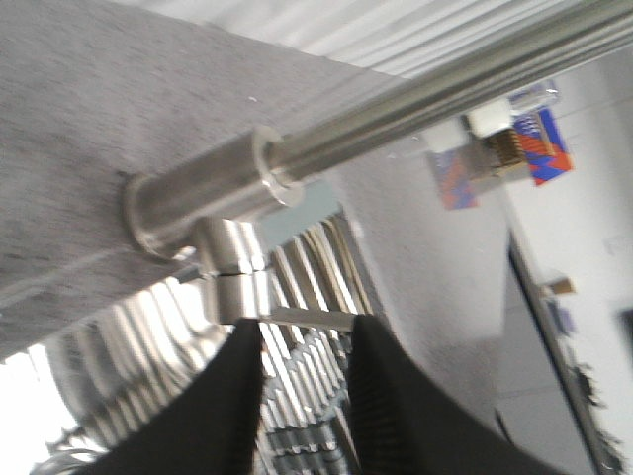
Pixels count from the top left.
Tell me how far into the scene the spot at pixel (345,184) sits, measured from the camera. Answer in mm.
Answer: 596 millimeters
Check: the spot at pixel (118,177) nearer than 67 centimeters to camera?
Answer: Yes
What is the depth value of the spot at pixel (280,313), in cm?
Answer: 28.7 centimeters
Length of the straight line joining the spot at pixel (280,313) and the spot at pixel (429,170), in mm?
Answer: 841 millimeters
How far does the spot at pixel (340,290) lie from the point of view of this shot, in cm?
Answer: 52.1 centimeters
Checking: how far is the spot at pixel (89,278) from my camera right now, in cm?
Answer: 23.7 centimeters
